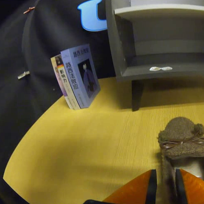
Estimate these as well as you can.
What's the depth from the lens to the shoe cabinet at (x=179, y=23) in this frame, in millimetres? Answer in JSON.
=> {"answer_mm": 413}
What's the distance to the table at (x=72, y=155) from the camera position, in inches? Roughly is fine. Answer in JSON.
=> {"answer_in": 12}
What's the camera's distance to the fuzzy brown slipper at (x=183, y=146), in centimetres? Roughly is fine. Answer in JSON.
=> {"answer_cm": 15}
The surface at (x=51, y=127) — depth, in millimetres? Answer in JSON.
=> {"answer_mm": 461}
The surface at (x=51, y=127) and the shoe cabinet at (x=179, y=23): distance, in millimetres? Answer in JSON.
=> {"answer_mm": 672}
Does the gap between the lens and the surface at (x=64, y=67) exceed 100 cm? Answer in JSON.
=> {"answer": false}
